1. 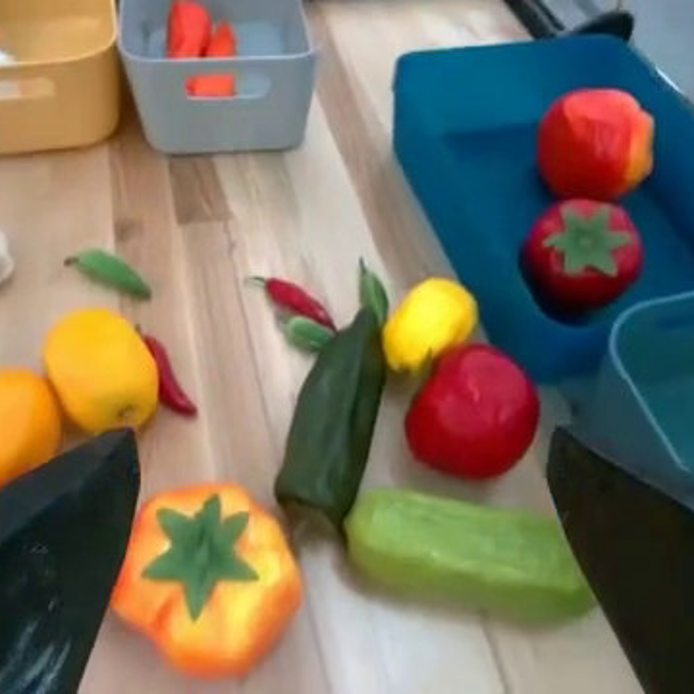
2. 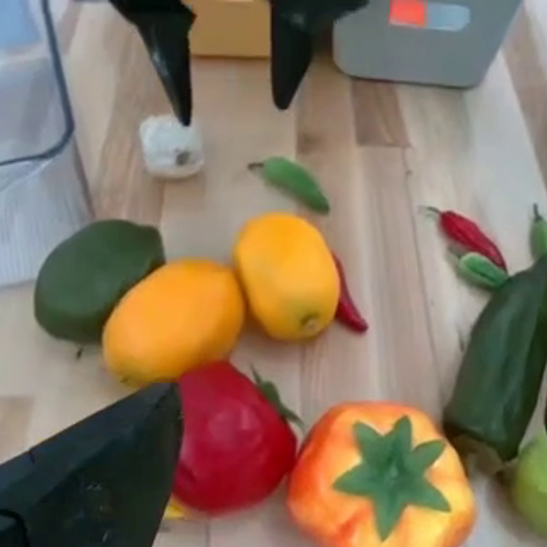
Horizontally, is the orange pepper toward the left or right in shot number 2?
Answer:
right
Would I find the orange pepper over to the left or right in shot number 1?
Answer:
left
